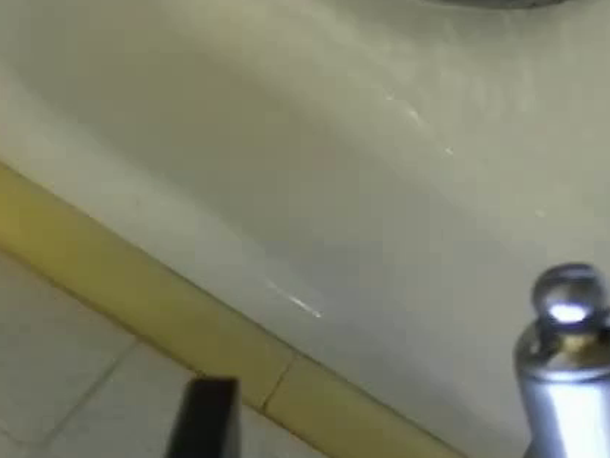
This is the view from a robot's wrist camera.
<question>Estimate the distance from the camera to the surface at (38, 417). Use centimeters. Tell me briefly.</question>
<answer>The scene depth at the surface at (38, 417) is 31.0 cm.</answer>
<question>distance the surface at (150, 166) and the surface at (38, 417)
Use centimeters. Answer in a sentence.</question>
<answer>The distance separating the surface at (150, 166) and the surface at (38, 417) is roughly 12.3 cm.</answer>
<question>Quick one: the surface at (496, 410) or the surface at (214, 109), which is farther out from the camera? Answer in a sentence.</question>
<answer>Depth comparison of the surface at (214, 109) and the surface at (496, 410): the farther is the surface at (214, 109).</answer>
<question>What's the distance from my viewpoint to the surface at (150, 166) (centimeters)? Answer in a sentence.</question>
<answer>Seen from the camera, the surface at (150, 166) lies at a depth of 40.3 cm.</answer>
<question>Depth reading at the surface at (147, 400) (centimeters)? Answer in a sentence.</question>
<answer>From the lens, the surface at (147, 400) is about 34.9 cm away.</answer>
